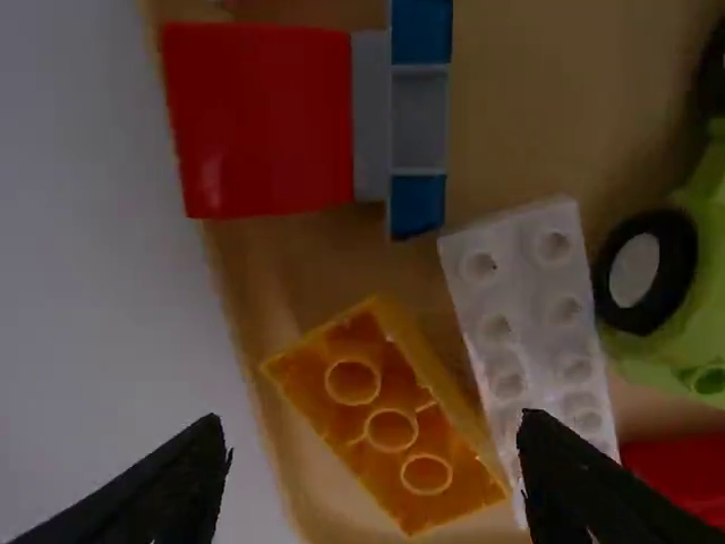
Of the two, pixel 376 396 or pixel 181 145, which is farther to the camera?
pixel 376 396

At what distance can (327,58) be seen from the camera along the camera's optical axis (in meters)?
0.082

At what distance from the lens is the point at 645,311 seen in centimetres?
10.2

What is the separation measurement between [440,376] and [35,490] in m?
0.156

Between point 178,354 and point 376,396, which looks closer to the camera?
point 376,396

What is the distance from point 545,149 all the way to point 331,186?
5.2cm

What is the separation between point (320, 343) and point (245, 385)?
0.039 metres

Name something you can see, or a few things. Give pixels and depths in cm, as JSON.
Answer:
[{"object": "white studded brick", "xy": [532, 312], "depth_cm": 10.9}, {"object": "orange-yellow brick", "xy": [374, 423], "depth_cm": 11.2}]

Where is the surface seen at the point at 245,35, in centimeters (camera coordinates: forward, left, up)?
(7.6, 2.2, 4.2)

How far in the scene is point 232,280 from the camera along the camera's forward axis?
11.9 centimetres

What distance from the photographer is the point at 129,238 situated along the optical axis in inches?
4.82

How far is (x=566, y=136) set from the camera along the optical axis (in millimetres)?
102

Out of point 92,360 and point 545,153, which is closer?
point 545,153

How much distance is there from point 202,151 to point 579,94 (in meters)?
0.082

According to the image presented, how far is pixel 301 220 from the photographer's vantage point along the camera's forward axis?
0.114 metres

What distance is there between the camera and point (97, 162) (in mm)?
115

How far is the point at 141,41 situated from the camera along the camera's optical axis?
0.104m

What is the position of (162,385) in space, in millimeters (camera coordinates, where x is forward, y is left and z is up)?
(139, 66, -35)
